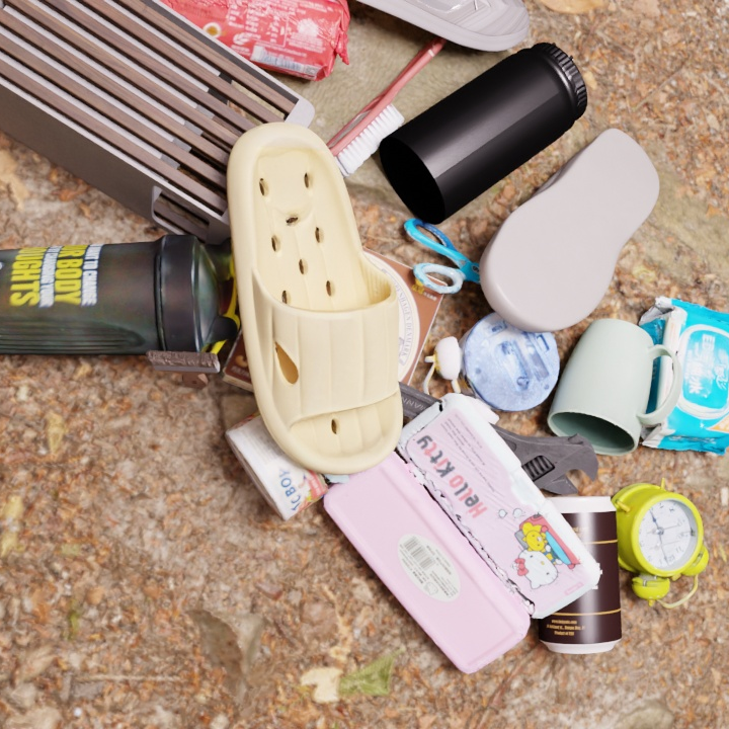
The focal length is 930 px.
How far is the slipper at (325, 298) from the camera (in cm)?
65.6
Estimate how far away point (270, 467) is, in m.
0.702
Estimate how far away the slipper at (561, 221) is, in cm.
84.7
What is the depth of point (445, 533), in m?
0.739
